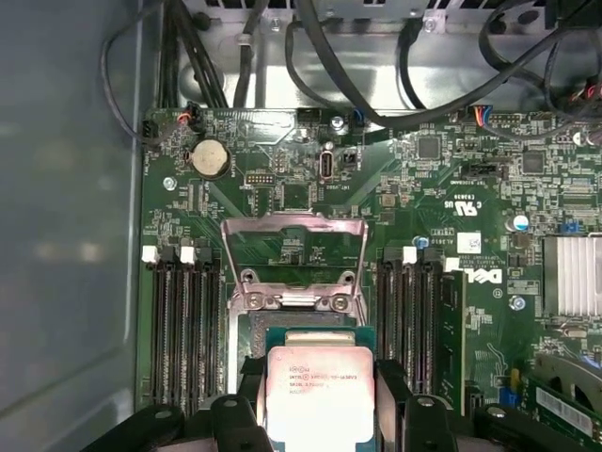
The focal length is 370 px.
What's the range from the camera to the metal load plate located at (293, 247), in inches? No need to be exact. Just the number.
8
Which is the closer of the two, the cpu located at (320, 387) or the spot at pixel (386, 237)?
cpu located at (320, 387)
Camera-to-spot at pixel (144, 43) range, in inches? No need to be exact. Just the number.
9
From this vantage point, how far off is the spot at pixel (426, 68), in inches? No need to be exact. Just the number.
9
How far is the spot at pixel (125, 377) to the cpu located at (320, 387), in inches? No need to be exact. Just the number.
5
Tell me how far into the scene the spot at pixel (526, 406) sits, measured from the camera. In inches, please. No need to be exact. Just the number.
7
